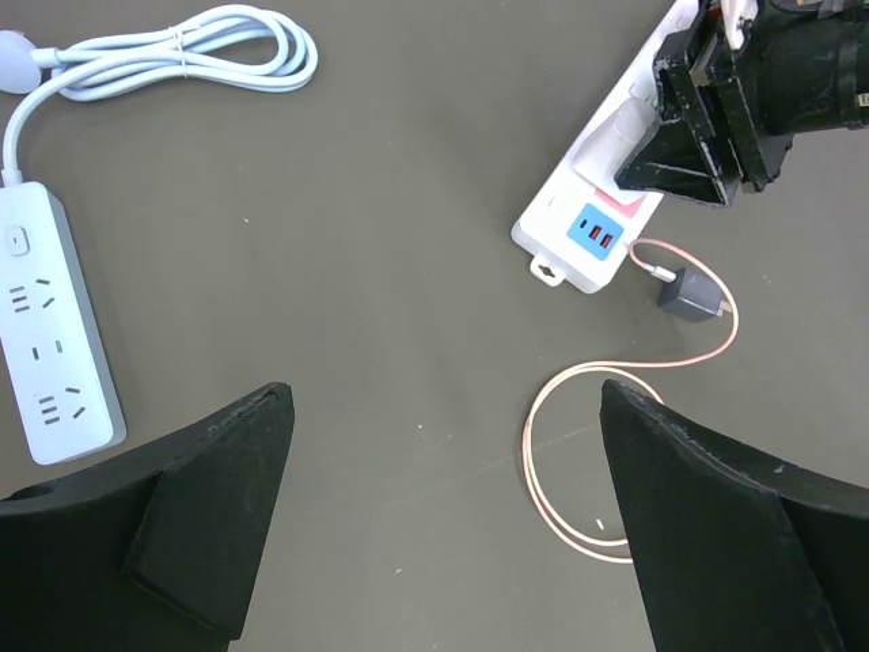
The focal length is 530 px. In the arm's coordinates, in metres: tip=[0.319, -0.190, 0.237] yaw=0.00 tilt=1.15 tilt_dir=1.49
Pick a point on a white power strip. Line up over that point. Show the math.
White power strip: pixel (52, 347)
Where the gripper would land: (393, 440)
Offset right in the picture: about -0.207 m
Offset up in the picture: about 0.050 m
Picture right, in the arm's axes = (cos(yaw), sin(yaw)) = (cos(0.00), sin(0.00)) = (1.000, 0.000)
Picture up, in the arm's axes = (-sin(yaw), cos(yaw)) = (0.000, 1.000)
Move = offset right * picture right + offset up * picture up = -0.207 * (1.000, 0.000) + 0.050 * (0.000, 1.000) = (-0.207, 0.050) m
New position = tip + move = (0.319, -0.190) + (-0.207, 0.050) = (0.112, -0.140) m
Length of the move = sqrt((-0.207)^2 + 0.050^2) = 0.213 m
Lined up to begin with (within 0.02 m)? 0.213 >= 0.02, so no
